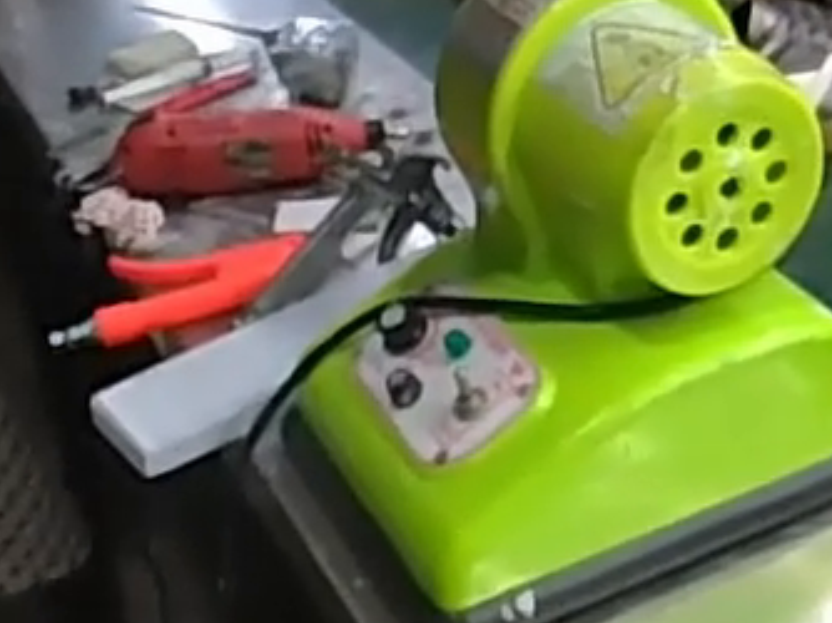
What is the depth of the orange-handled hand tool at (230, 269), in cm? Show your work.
Edge pixels: (50, 333), (445, 187)
Real span parallel to the image plane ≈ 23.4 cm
Span in the image = √((445 − 50)² + (333 − 187)²) = 421 px
Focal length ≈ 1560 px
Distance from the camera = focal length × real span / span in the image = 1560 × 23.4 / 421 = 86.7 cm
